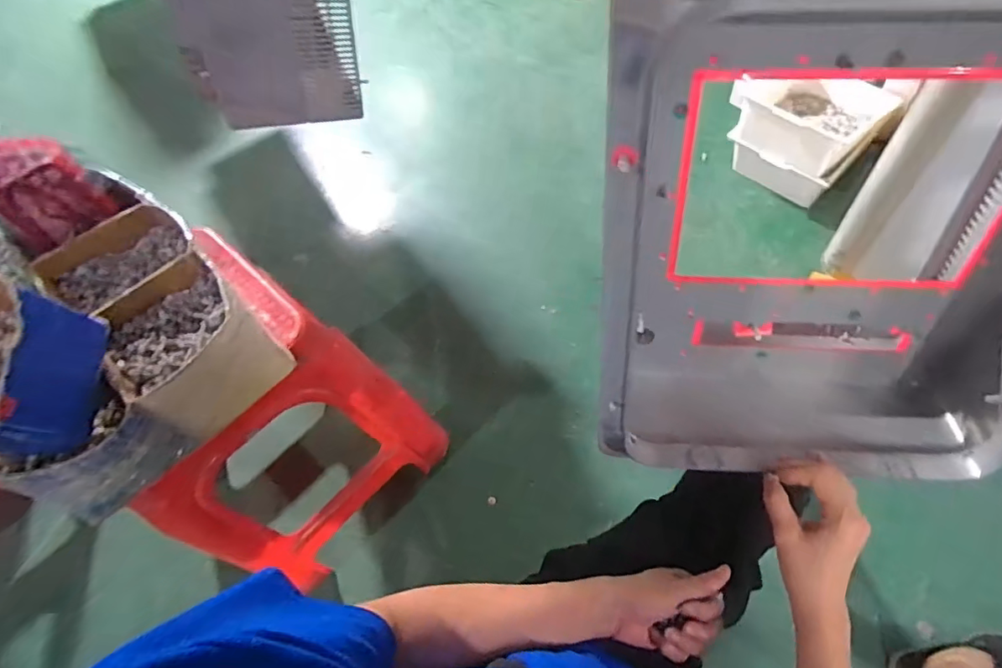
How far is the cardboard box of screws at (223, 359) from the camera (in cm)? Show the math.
Endpoints: (127, 293), (234, 419)
Real size ≈ 19.1 cm
Apparent size = √((234 − 127)² + (419 − 293)²) = 165 px
Focal length ≈ 530 px
Distance = focal length × real size / apparent size = 530 × 19.1 / 165 = 61.4 cm
